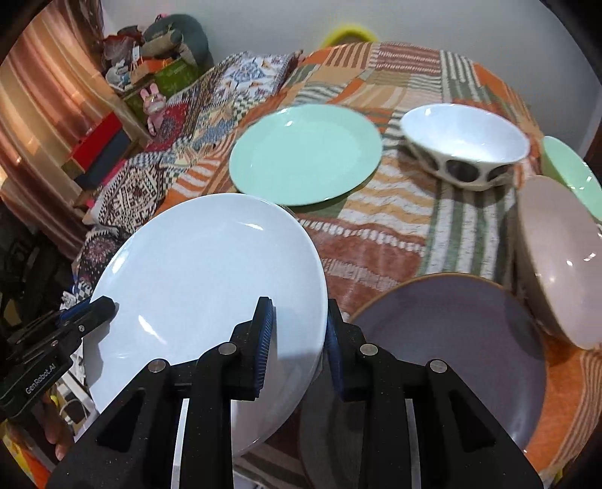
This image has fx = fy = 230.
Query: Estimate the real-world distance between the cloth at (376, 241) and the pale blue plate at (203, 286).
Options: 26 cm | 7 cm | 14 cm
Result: 14 cm
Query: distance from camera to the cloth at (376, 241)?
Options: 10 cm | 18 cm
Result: 18 cm
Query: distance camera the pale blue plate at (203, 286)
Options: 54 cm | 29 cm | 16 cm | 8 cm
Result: 16 cm
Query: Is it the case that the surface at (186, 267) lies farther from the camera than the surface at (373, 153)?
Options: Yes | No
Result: No
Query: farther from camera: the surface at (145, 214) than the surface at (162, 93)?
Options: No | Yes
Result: No
